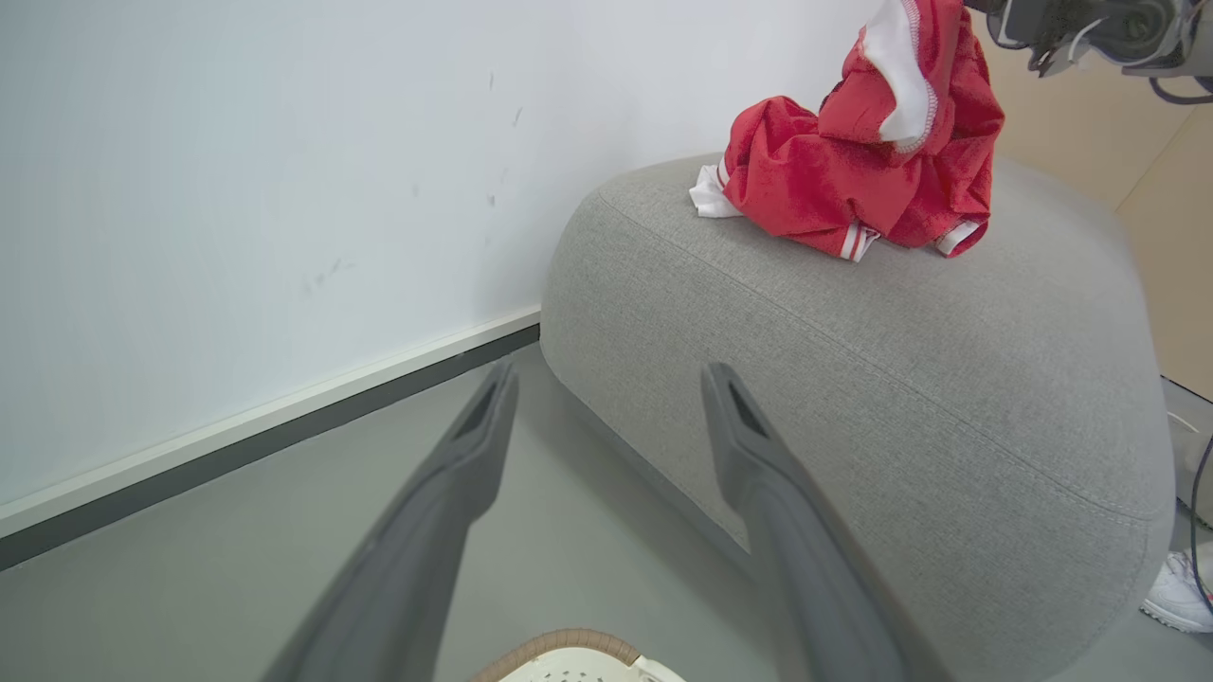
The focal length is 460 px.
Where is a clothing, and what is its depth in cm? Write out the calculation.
Position in the image: (869, 171)
Opposite edges: (732, 130), (998, 130)
Span in the image = 998 - 732 = 266 px
Physical span ≈ 20.7 cm
Depth = focal length · physical span / span in the image = 460 · 20.7 / 266 = 35.8 cm
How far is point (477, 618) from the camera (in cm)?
42.9
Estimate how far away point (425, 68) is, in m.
0.407
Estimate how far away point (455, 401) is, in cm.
61.3
